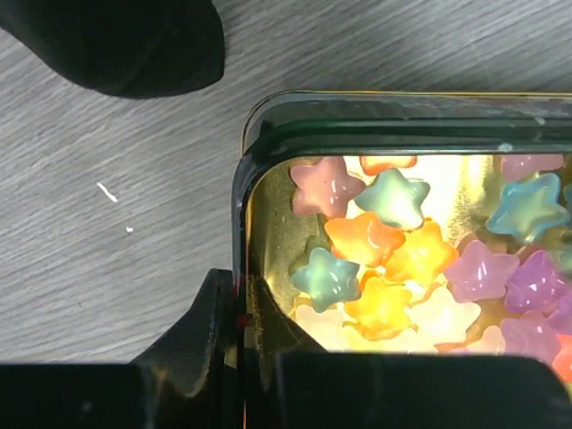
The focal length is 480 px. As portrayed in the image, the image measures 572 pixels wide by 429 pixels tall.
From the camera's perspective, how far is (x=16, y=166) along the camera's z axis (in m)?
0.20

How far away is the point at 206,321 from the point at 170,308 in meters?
0.12

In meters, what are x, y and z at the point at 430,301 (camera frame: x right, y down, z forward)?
(0.044, 0.027, 0.150)

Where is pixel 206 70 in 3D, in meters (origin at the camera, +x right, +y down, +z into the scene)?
(-0.028, -0.050, 0.165)

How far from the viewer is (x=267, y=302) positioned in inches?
4.38

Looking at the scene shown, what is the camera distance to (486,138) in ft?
0.35

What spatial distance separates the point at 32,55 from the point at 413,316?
0.554 ft

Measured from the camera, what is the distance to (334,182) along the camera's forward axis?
13.7cm

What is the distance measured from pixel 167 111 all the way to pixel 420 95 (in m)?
0.09

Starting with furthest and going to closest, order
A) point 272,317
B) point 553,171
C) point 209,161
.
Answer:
point 209,161 > point 553,171 > point 272,317

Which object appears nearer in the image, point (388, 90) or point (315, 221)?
point (315, 221)

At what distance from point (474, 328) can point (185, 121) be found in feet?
0.40

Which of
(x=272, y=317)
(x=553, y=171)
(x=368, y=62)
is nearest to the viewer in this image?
(x=272, y=317)

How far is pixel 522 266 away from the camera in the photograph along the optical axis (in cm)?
14.6

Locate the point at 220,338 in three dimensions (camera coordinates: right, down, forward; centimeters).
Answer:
(-1.2, 2.3, 8.9)

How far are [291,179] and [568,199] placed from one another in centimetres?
7.7

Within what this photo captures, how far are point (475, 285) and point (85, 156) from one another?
5.95 inches

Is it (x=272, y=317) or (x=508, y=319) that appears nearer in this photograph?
(x=272, y=317)

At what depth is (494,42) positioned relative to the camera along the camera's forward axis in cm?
15.1

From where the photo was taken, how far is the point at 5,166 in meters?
0.20

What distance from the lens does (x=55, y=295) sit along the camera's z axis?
8.52 inches

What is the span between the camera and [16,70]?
0.594 feet
